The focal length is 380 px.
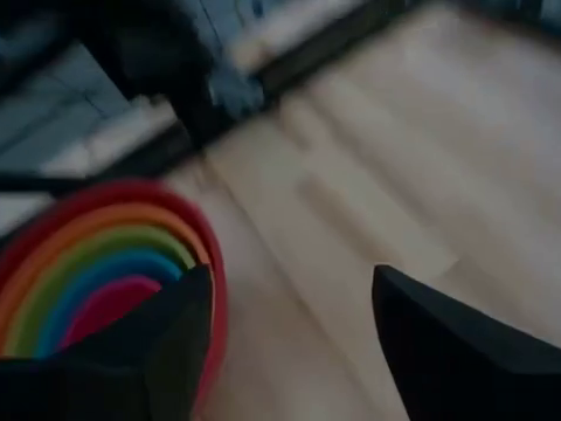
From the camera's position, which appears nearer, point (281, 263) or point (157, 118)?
point (281, 263)

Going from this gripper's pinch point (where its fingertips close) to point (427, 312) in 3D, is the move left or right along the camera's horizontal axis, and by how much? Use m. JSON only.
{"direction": "right", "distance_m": 0.026}

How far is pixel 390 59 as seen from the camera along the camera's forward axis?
507 millimetres

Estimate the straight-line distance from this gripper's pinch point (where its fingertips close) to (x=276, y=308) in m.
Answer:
0.270

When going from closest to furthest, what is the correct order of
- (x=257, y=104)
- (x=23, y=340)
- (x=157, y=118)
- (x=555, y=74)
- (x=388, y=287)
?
1. (x=388, y=287)
2. (x=23, y=340)
3. (x=555, y=74)
4. (x=257, y=104)
5. (x=157, y=118)

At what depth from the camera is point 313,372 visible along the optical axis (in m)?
0.328

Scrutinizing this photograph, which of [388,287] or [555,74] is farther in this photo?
[555,74]

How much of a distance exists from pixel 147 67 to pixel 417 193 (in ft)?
1.037

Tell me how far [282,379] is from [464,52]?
43.1 centimetres

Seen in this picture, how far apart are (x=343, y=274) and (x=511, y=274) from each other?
139mm

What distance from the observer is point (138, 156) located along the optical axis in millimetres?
529

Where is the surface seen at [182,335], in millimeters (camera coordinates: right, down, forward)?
(-19, 24, 73)

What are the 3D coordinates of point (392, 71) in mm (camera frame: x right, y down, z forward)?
(141, -177, 493)

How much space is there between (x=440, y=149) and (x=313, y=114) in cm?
16.2

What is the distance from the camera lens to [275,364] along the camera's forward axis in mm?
340

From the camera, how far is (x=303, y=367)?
1.089 ft

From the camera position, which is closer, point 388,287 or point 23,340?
point 388,287

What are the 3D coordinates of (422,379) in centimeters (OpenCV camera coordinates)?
(2.9, 3.5, 7.9)

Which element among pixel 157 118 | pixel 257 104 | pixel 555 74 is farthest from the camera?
pixel 157 118

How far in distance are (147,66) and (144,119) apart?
7.65 inches

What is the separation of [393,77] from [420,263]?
25.5 cm

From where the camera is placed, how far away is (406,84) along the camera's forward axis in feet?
1.556

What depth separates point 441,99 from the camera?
1.462ft

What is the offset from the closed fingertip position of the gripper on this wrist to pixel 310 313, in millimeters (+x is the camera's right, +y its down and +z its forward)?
(24, 77, 246)

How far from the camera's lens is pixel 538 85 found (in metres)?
0.418

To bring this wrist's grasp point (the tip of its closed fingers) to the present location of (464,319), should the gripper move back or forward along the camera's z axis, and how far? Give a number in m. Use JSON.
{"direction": "back", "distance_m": 0.037}

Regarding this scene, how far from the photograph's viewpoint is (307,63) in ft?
1.743
